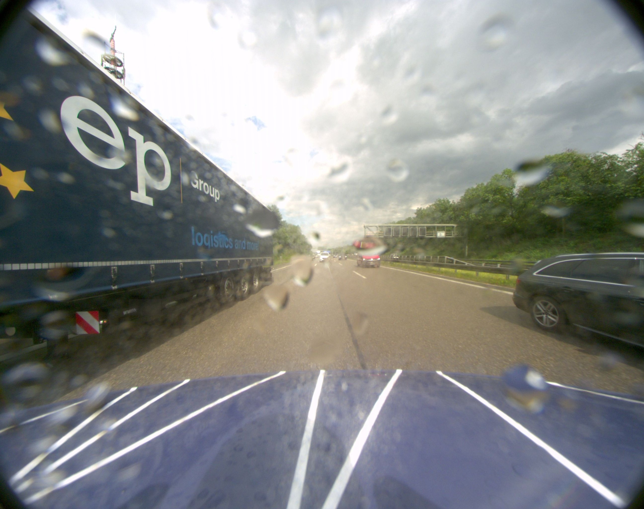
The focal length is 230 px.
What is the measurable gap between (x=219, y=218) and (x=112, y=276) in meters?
3.20

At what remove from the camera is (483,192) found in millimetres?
45445

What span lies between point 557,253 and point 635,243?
6.87m

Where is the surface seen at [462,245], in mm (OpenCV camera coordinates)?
(35636, -2797, 57652)

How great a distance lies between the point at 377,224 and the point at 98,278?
5023 cm

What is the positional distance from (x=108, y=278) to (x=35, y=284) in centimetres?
75

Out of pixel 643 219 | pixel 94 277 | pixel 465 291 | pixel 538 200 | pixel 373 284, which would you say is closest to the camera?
pixel 94 277

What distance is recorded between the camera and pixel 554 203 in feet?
111

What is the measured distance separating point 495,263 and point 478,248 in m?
15.1

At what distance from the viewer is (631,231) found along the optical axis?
2761 centimetres

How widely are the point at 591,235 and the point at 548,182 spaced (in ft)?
31.4

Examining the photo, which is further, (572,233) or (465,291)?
(572,233)

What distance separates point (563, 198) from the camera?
1335 inches

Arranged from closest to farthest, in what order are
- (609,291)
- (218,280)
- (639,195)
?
(609,291) < (218,280) < (639,195)

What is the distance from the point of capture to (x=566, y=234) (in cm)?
3537

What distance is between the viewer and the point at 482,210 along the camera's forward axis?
45497 millimetres

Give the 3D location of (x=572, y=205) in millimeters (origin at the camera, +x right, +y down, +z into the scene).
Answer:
(37302, -7698, 33844)

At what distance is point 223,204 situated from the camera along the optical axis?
20.6ft

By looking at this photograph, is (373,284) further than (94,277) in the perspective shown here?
Yes

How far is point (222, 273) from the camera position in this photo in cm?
616

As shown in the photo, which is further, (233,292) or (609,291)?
(233,292)

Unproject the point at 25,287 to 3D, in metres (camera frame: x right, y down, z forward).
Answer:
(-2.77, 0.29, 2.10)

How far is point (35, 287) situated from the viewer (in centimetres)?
217
